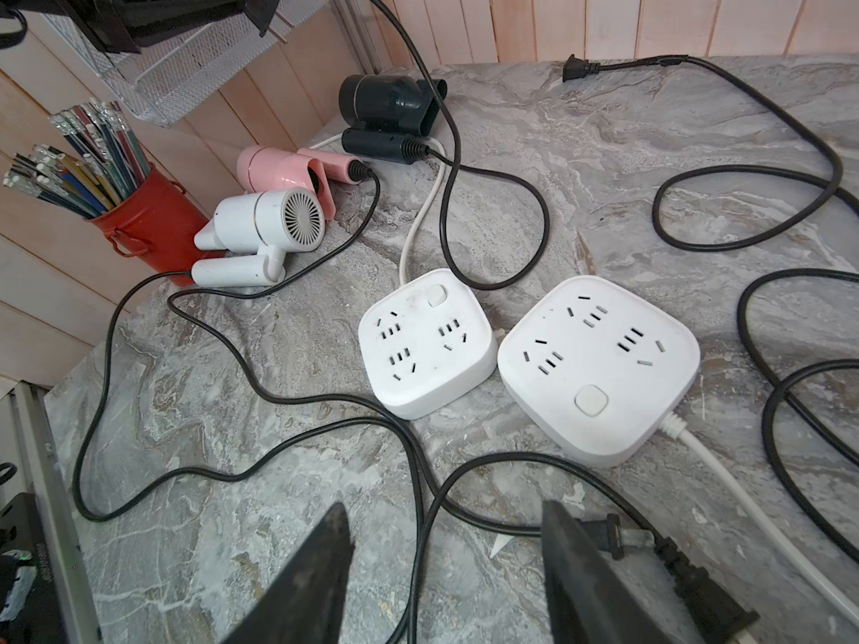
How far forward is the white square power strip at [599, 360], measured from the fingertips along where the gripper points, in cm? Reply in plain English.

That'd be 12.3 cm.

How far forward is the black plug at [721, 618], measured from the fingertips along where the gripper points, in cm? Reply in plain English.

That'd be 2.2 cm.

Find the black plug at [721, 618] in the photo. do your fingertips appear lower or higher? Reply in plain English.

In the photo, the fingertips appear higher than the black plug at [721, 618].

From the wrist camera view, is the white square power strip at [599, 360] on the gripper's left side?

Nope.

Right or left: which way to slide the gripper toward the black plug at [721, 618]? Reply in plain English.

Confirmed: right.

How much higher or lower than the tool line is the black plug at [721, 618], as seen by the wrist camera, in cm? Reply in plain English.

You need 8.8 cm down.

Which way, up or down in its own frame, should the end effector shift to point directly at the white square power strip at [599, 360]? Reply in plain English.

Move down.

